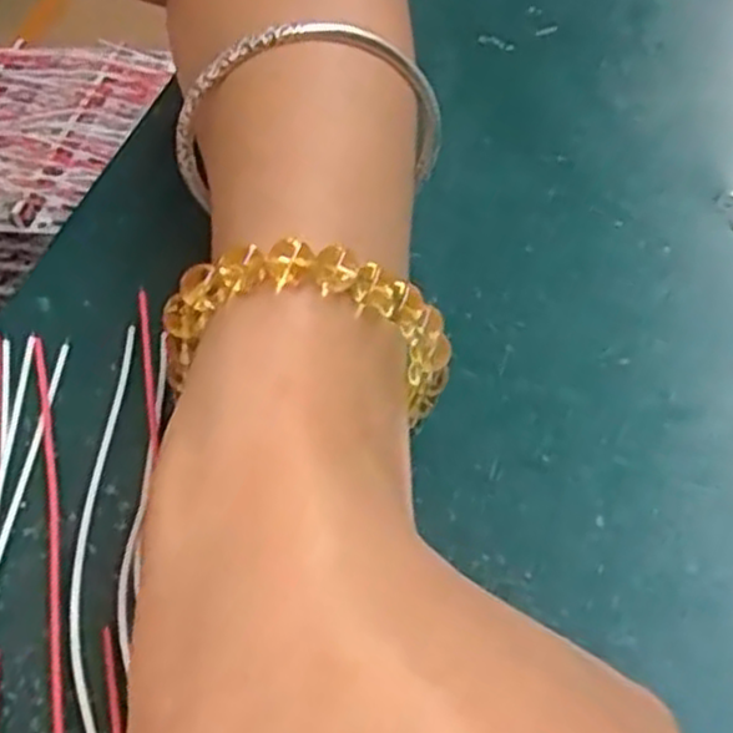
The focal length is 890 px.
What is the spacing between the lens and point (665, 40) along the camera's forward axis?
0.29 metres

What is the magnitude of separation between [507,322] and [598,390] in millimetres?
29

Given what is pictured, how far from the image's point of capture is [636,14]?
0.29 meters

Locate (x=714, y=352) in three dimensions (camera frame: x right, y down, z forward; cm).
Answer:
(8.4, -0.4, 21.1)

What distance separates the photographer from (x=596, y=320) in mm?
221

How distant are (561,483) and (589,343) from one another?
38mm

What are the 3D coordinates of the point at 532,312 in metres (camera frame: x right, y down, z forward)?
(0.043, -0.014, 0.225)

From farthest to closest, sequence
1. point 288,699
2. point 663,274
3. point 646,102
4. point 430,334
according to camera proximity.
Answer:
point 646,102
point 663,274
point 430,334
point 288,699

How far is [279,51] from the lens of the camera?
190mm

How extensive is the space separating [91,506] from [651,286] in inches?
5.68

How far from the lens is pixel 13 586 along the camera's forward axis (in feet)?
0.63

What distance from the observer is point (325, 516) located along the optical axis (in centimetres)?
13.2

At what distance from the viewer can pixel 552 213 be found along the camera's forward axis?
0.24 meters

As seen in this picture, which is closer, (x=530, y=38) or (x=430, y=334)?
(x=430, y=334)

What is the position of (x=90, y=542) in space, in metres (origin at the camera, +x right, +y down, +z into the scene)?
(-0.058, 0.037, 0.194)

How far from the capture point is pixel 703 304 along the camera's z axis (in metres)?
0.22

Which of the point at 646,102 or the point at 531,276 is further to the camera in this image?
the point at 646,102

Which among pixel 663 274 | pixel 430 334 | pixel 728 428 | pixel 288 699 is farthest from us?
pixel 663 274

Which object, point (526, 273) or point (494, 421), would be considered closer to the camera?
point (494, 421)

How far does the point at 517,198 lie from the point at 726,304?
0.07 meters

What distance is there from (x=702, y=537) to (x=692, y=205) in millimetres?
99

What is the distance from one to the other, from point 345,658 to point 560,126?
202 millimetres

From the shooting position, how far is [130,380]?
8.46 inches
